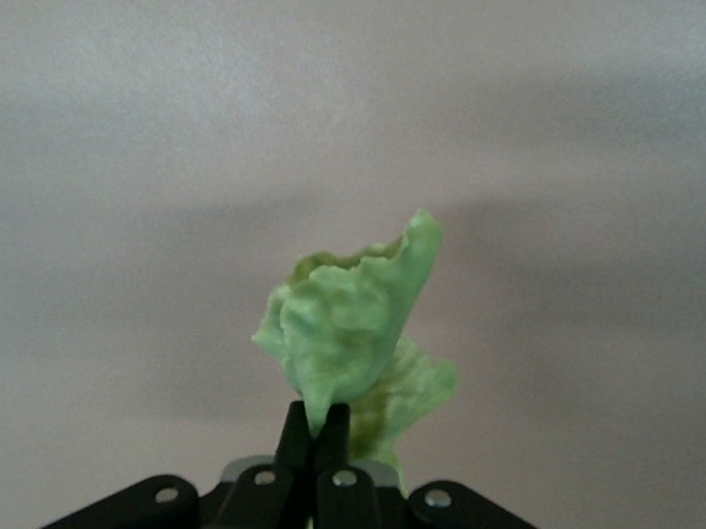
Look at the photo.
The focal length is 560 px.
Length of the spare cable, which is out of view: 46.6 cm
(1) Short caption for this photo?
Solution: Gripper holding a crinkled green leaf
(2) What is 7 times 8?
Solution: 7 times 8 is 56.
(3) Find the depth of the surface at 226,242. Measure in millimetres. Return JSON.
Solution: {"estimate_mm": 298}
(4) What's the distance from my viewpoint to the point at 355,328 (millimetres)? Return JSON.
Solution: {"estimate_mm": 153}
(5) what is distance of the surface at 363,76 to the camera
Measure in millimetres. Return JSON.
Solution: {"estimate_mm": 266}
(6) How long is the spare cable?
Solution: The spare cable is 46.6 cm long.
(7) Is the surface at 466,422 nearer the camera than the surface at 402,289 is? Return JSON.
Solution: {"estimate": false}
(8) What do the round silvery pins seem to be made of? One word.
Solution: Metal
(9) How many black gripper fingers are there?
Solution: Two fingers
